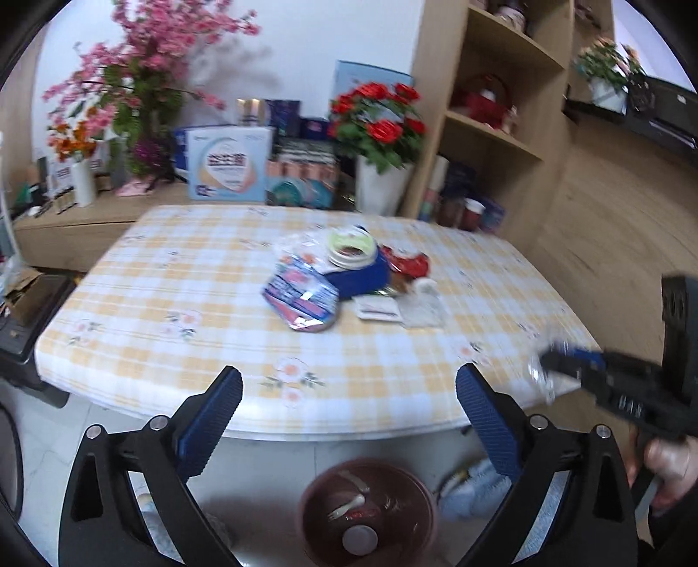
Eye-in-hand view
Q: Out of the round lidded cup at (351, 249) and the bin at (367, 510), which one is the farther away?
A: The bin.
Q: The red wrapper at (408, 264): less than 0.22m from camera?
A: No.
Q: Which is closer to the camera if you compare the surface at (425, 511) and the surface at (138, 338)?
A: The surface at (138, 338).
